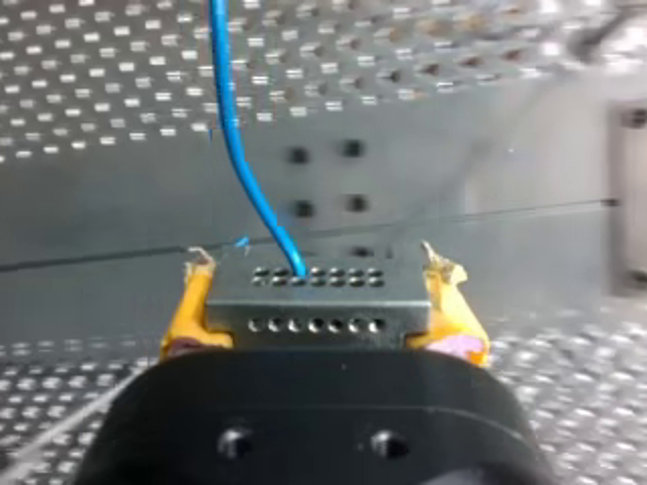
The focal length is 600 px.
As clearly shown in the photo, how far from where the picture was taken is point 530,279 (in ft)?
1.057

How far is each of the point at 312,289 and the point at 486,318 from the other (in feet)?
0.765

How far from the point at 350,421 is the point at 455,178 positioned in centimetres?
26.1

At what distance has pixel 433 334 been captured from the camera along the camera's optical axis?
11.7cm

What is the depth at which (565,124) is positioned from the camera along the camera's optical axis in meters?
0.307

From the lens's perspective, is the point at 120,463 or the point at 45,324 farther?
the point at 45,324

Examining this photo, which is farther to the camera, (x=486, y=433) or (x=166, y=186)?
(x=166, y=186)

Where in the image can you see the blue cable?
[237,152]

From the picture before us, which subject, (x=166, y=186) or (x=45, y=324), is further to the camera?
(x=45, y=324)

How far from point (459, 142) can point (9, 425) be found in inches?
13.83

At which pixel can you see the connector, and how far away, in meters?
[320,308], 0.114 meters

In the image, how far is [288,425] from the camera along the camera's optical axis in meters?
0.075

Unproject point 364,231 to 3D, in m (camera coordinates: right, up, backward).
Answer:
(0.023, 0.006, -0.338)

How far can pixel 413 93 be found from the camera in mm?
321

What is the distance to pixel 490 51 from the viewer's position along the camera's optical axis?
309 mm

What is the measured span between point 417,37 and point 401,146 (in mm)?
56

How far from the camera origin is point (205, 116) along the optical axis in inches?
13.72

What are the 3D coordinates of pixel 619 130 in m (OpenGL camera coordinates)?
(0.145, 0.055, -0.300)

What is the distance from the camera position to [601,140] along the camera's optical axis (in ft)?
0.997
